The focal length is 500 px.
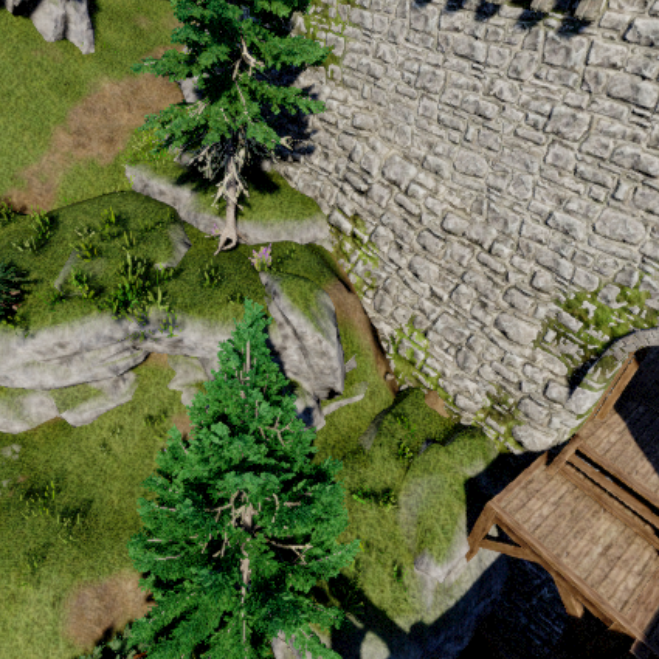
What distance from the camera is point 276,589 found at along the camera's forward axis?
7738mm

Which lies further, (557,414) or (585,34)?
(557,414)

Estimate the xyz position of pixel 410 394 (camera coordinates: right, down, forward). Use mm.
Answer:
(2186, 1759, 13839)

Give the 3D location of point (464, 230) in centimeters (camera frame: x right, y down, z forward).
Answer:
(324, -243, 1204)

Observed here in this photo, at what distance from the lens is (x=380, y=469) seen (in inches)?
490

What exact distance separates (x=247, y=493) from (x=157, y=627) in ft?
10.3

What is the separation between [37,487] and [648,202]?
13668 mm

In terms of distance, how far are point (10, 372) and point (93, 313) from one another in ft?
7.61

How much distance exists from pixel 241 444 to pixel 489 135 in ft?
29.1

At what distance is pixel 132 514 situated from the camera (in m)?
11.0

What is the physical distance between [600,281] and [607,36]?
4.50 meters

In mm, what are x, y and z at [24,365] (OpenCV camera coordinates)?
(-6983, 796, 11110)

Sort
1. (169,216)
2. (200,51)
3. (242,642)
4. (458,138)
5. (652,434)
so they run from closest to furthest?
(242,642) → (200,51) → (458,138) → (652,434) → (169,216)

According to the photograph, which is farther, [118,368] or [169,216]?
[169,216]

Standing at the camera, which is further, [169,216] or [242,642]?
[169,216]

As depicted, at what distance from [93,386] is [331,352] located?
19.0 ft

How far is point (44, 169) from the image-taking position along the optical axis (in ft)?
50.2

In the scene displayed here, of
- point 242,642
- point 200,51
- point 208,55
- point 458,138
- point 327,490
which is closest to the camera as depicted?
point 327,490

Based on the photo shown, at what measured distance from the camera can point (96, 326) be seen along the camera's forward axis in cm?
1114

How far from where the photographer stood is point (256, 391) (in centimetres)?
582

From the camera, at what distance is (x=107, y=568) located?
10.2 metres

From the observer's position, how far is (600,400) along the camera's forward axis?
11.9 metres

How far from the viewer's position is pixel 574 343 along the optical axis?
1116cm
